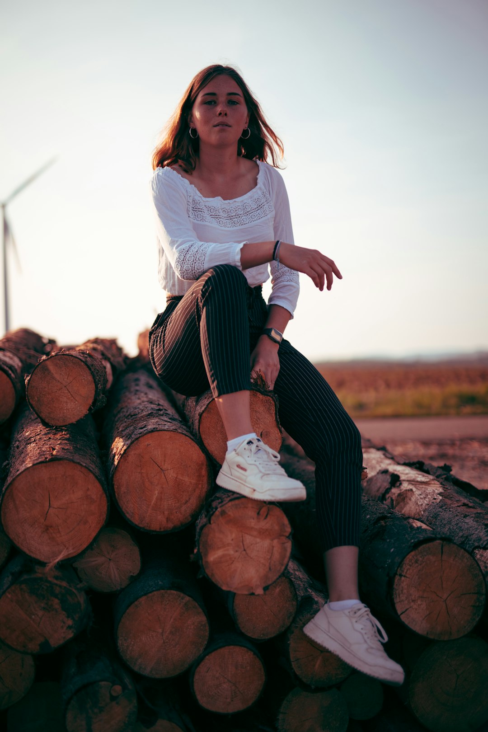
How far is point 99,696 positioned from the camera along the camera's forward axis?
7.41 ft

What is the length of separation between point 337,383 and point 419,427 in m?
20.6

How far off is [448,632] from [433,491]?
102cm

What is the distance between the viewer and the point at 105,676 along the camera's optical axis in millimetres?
2273

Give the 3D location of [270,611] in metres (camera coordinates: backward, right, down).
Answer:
(-2.42, 0.12, 1.09)

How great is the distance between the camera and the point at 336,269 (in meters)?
2.47

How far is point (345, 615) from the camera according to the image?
2234 millimetres

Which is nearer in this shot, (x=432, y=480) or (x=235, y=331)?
(x=235, y=331)

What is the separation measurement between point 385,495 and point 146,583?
1.78m

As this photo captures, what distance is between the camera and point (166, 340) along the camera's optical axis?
267 centimetres

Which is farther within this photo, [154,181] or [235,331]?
[154,181]

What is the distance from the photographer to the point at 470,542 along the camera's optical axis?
2.76 metres

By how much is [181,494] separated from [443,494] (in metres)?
1.68

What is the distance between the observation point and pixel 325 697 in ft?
8.21

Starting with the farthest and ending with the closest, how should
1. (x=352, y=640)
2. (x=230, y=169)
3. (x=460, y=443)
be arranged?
(x=460, y=443), (x=230, y=169), (x=352, y=640)

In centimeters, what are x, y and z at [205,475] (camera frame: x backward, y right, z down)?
(-246, -17, 49)

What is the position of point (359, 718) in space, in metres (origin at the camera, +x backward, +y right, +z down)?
(-2.62, 0.55, 1.69)

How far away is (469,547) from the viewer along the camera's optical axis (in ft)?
9.00

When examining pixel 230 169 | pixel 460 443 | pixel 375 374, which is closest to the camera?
pixel 230 169

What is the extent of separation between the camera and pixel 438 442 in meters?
9.11

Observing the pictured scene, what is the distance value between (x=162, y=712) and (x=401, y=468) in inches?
89.1

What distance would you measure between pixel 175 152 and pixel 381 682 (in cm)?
293

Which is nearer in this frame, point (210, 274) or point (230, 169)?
point (210, 274)
